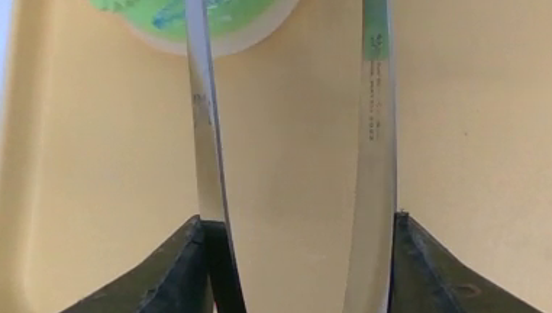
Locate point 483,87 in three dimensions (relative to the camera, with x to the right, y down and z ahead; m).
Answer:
(0.065, -0.022, 0.194)

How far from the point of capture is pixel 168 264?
0.108 meters

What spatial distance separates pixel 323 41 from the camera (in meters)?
0.201

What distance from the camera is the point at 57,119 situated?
0.707 ft

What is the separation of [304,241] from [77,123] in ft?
0.283

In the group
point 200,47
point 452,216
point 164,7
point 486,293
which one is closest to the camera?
point 486,293

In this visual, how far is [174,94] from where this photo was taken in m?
0.209

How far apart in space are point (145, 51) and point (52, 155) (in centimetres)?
4.8

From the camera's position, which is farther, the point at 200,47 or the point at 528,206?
the point at 528,206

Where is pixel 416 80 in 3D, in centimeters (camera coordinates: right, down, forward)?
(4.5, -2.4, 19.7)

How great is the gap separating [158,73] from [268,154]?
0.046 metres

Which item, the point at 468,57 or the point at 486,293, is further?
the point at 468,57

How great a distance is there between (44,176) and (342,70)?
0.352ft

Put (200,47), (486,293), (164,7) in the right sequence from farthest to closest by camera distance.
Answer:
(164,7)
(200,47)
(486,293)

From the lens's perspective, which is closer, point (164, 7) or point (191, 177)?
point (164, 7)

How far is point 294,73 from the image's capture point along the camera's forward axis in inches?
7.99

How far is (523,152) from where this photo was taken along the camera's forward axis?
7.58 inches

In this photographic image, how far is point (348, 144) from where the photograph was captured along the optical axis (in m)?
0.201

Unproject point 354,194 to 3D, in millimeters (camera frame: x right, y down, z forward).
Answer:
(25, 12, 201)

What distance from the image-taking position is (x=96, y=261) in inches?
8.47

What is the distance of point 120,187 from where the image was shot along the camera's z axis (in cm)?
21.3

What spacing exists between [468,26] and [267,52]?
0.065m

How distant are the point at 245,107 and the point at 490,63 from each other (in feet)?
0.261
